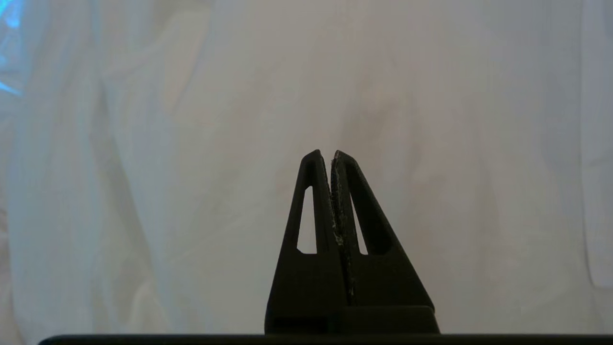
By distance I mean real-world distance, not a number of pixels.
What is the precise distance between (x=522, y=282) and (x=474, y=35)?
0.661 ft

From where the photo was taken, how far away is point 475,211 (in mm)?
249

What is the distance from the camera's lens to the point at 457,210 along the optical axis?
0.250 meters

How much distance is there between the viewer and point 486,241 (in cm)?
24.6

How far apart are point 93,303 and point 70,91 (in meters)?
0.245

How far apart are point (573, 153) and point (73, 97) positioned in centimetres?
48.5

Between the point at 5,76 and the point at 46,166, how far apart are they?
16.0 cm

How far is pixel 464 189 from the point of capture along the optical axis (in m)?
0.252

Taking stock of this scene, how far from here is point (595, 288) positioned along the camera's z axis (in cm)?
22.0

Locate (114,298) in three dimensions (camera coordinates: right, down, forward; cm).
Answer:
(-21.4, 13.5, 33.4)

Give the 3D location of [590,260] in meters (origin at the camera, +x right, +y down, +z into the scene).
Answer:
(0.204, 0.061, 0.219)

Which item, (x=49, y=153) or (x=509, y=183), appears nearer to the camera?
(x=509, y=183)

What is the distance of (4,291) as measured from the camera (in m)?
0.420

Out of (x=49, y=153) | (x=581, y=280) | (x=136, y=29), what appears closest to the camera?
(x=581, y=280)

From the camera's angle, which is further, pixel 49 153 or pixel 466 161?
pixel 49 153

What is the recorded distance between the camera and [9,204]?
0.419m

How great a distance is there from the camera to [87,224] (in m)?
0.348

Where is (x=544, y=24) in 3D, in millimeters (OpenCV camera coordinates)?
(184, -119, 236)

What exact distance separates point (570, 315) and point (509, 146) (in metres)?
0.135

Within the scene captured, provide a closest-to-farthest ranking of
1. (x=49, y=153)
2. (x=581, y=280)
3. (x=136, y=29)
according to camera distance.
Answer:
(x=581, y=280) < (x=136, y=29) < (x=49, y=153)

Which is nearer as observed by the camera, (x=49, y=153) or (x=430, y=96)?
(x=430, y=96)

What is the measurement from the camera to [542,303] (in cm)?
23.5

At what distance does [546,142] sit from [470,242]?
96 millimetres
